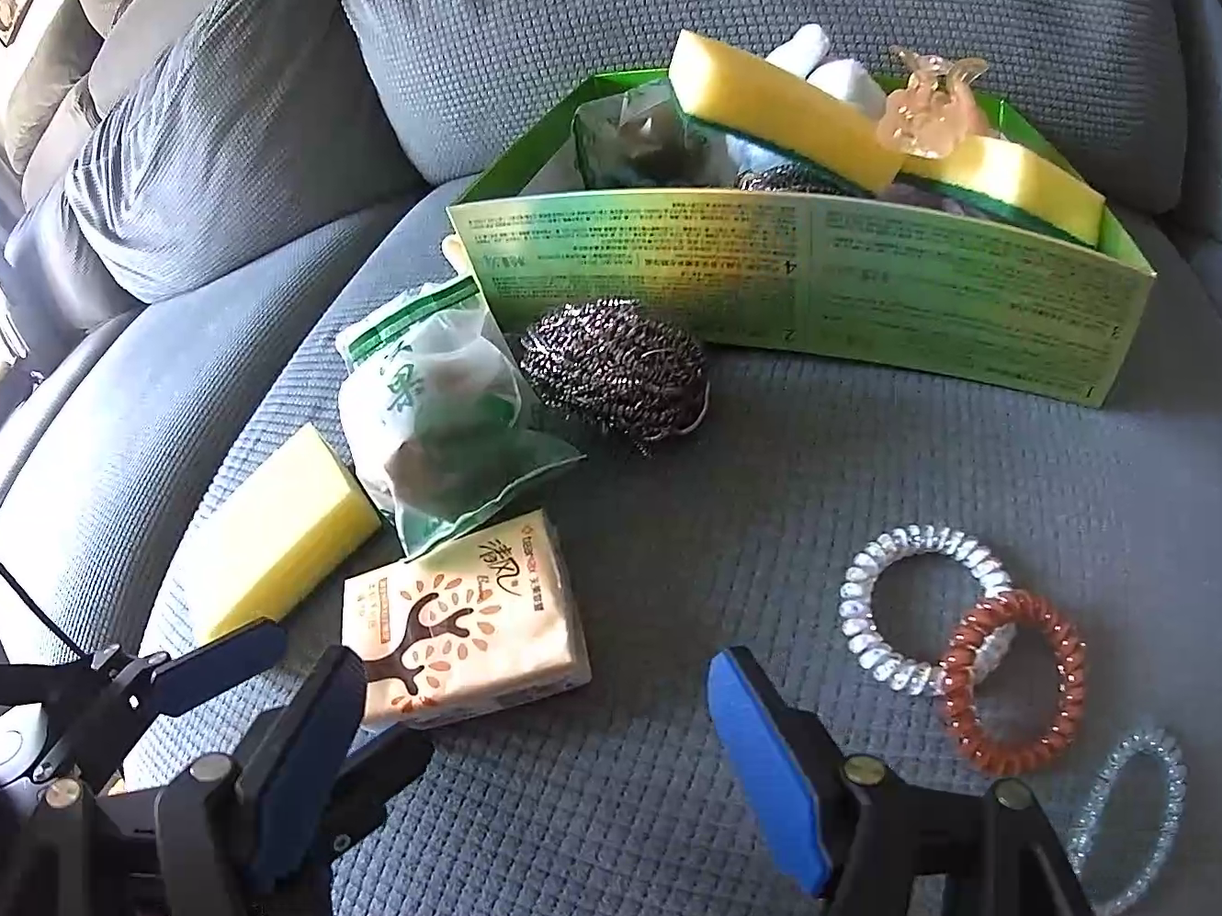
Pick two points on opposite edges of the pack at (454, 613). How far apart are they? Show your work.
Physical size ≈ 5.3 cm
Edges: (436, 548), (483, 714)
Size in the image = sqrt((483 - 436)^2 + (714 - 548)^2) = 173 px
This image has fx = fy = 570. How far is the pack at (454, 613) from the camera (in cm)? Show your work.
Distance from the camera = focal length * physical size / size in the image = 570 * 5.3 / 173 = 17.5 cm
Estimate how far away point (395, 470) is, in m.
0.17
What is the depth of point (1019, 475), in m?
0.14
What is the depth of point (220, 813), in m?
0.06
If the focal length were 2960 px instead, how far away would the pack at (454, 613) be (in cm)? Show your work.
Distance from the camera = focal length * physical size / size in the image = 2960 * 5.3 / 173 = 90.7 cm
